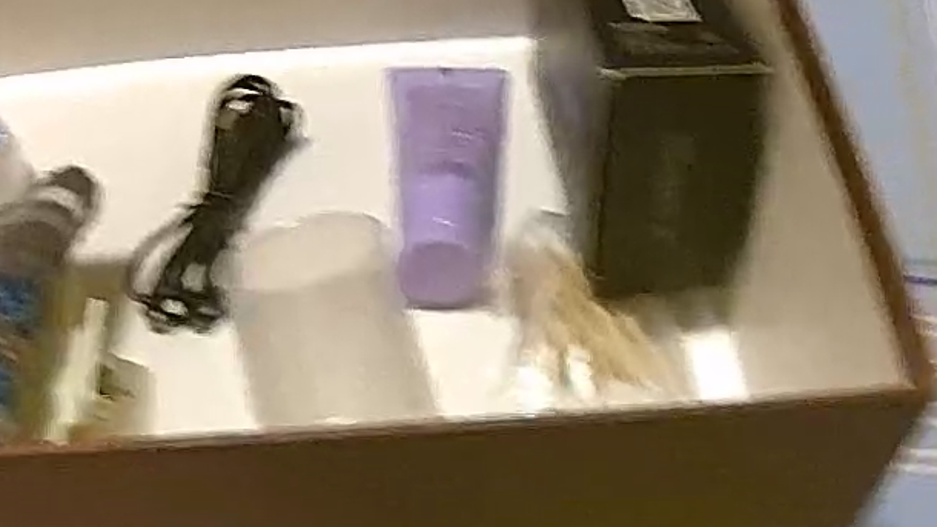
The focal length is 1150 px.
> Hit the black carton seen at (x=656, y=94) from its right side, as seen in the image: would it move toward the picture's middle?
yes
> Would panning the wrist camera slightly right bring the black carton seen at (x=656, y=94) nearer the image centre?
yes
